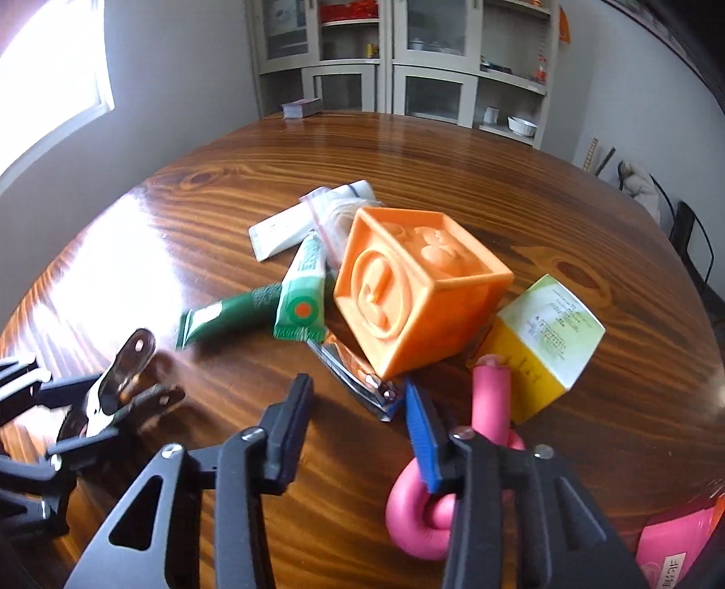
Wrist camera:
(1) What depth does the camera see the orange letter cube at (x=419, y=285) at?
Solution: 9.1 cm
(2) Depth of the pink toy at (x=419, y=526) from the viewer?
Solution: 7.3 cm
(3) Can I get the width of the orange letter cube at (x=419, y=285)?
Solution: 7.1 cm
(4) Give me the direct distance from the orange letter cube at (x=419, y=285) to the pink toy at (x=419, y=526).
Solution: 8.5 cm
